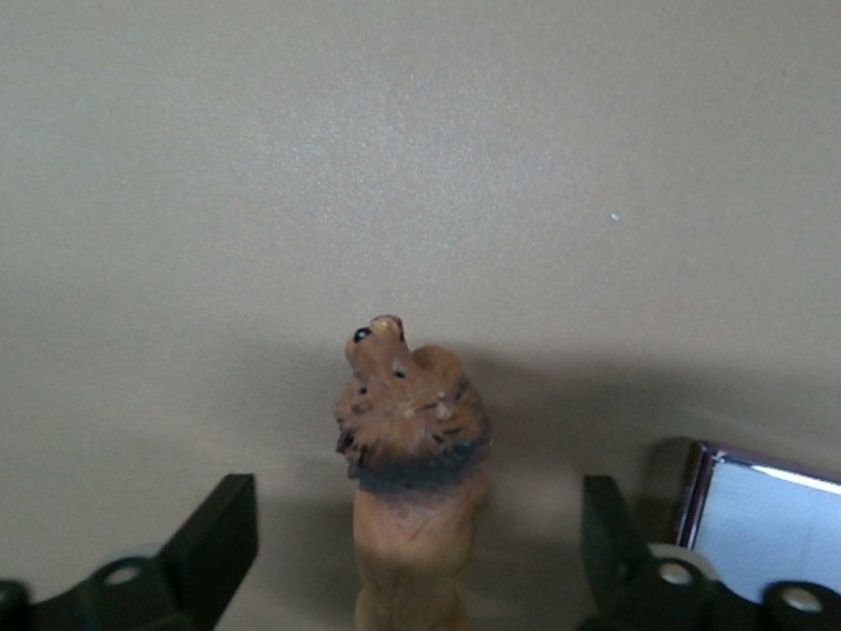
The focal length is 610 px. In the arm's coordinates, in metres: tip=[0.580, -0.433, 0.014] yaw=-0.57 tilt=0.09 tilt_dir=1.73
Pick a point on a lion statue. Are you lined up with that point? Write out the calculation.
Lion statue: pixel (408, 485)
Where the gripper would land: (420, 493)
Error right in the image: about 0.003 m
Error up in the image: about 0.018 m
Image right, in the arm's axes = (cos(yaw), sin(yaw)) = (cos(-0.57), sin(-0.57)) = (0.842, -0.540)
Image up, in the arm's axes = (-sin(yaw), cos(yaw)) = (0.540, 0.842)
Move = error right * image right + error up * image up = 0.003 * (0.842, -0.540) + 0.018 * (0.540, 0.842) = (0.012, 0.014) m
New position = tip + move = (0.580, -0.433) + (0.012, 0.014) = (0.592, -0.419) m
Distance to move = sqrt(0.012^2 + 0.014^2) = 0.018 m
Lined up (within 0.02 m)? 0.018 < 0.02, so yes
